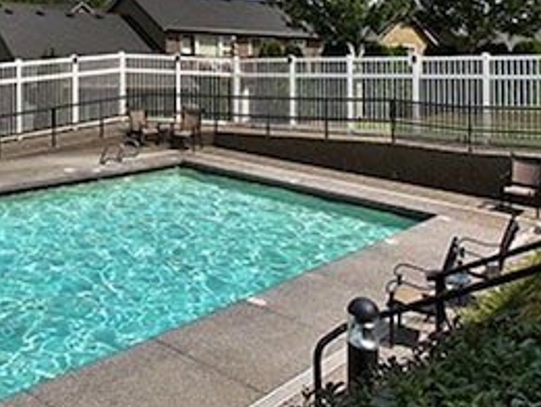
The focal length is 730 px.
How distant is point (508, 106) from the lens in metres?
15.8

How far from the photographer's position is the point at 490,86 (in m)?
16.2

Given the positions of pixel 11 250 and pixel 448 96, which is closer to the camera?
pixel 11 250

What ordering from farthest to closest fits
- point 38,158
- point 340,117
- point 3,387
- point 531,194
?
point 340,117 → point 38,158 → point 531,194 → point 3,387

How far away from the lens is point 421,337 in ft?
21.1

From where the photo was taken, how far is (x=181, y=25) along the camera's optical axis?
38.7 meters

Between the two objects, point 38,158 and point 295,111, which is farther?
point 295,111

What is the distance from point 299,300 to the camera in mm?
7246

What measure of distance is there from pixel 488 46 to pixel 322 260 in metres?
28.5

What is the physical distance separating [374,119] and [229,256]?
8130 mm

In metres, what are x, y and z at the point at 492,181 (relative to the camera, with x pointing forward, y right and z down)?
(13.59, 3.67, -0.41)

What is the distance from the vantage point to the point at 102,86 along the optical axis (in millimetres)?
18273

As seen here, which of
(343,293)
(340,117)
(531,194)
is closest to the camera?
(343,293)

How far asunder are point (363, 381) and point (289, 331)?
10.9 feet

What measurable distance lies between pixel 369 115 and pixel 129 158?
5.83 meters

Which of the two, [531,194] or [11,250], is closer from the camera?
[11,250]

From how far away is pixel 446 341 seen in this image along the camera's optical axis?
3.48m

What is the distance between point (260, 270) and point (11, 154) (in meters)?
7.83

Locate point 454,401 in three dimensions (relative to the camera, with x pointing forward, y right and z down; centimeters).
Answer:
(247, 54, 60)

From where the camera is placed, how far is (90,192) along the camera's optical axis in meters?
13.3

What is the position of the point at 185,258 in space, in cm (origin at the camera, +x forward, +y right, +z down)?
(1003, -117, 75)

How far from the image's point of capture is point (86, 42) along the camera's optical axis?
33422 millimetres

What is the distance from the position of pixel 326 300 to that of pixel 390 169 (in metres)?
7.93
